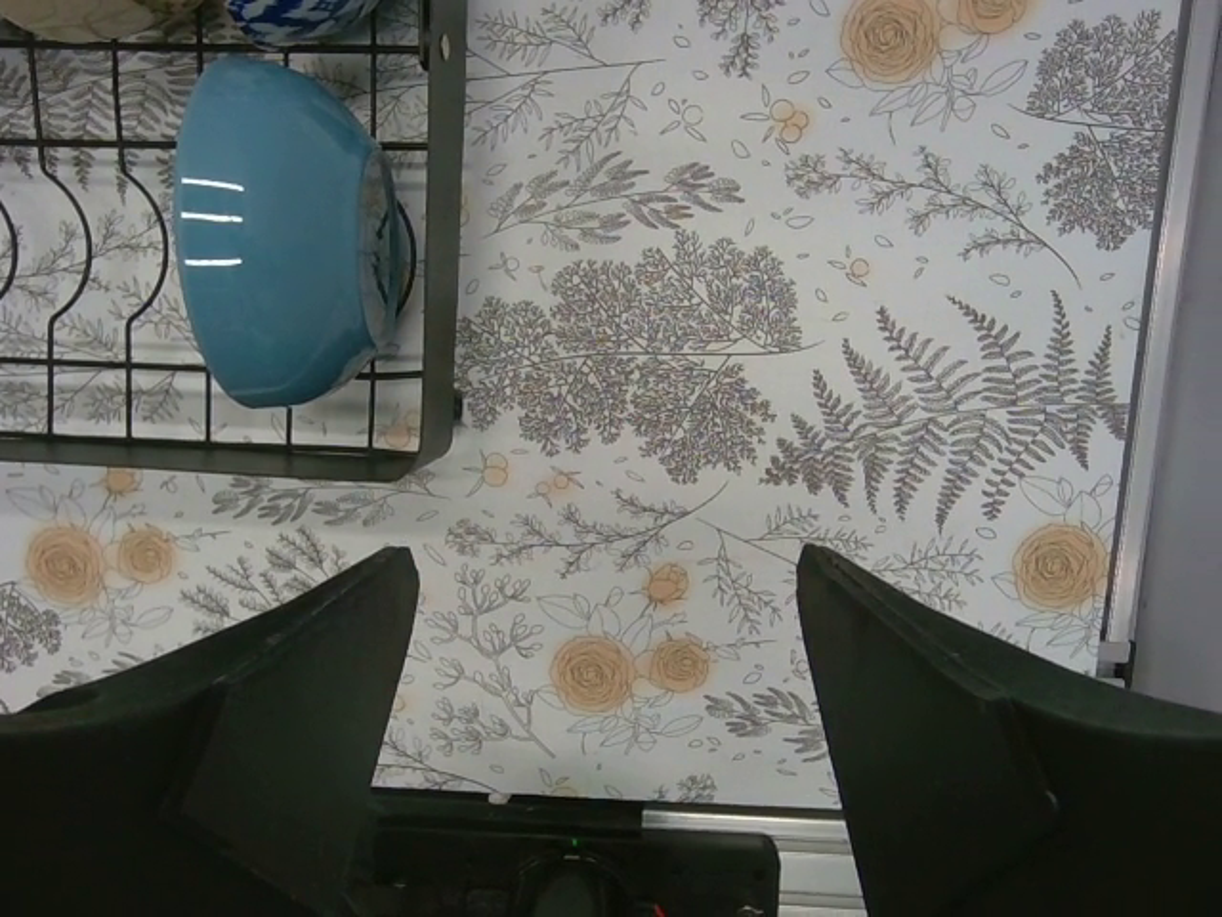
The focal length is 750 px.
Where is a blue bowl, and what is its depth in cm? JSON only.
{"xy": [291, 237], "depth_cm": 22.1}
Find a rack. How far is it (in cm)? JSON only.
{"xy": [128, 438], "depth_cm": 33.4}
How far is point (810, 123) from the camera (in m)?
0.308
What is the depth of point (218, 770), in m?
0.075
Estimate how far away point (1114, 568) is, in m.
0.331
